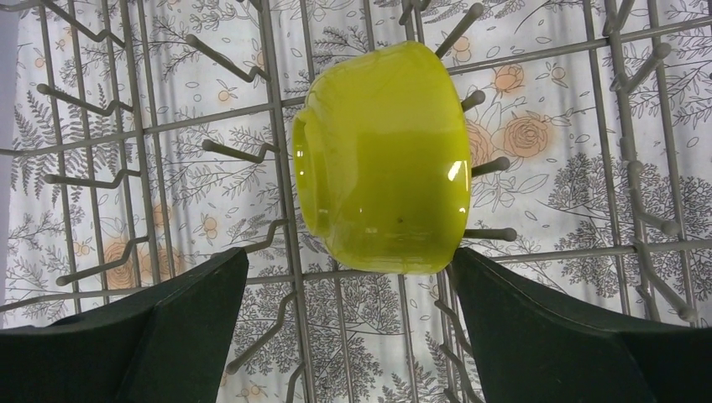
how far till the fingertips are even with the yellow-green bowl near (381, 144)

The yellow-green bowl near (381, 144): 1.6 cm.

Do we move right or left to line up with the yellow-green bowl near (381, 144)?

Right for the yellow-green bowl near (381, 144).

